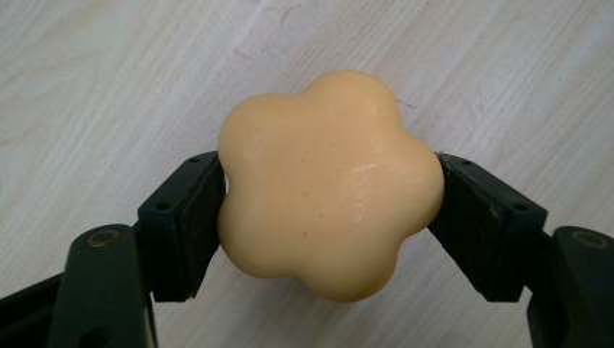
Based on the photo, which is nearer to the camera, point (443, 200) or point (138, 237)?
point (138, 237)

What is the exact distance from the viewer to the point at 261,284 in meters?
0.133

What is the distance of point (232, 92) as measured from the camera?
13.6cm

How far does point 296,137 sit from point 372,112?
2.1 centimetres

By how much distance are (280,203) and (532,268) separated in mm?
61

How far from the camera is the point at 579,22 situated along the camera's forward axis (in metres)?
0.137

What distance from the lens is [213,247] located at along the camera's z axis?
0.087 m

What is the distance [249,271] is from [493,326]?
11.4 cm

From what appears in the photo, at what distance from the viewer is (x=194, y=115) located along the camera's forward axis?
5.34 inches

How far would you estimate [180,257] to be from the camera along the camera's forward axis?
0.071 metres

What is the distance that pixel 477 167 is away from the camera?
0.295 feet

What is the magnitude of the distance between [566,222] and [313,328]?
11.8cm

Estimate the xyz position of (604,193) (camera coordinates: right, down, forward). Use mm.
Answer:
(128, 8, 135)

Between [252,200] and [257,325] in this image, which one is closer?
[252,200]

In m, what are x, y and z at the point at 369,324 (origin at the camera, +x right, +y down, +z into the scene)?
(0.027, 0.064, 0.133)

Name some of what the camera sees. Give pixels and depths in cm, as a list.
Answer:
- yellow flower-shaped soap (329, 189): 8.0 cm

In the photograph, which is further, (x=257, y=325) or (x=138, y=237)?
(x=257, y=325)

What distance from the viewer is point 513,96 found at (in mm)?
136
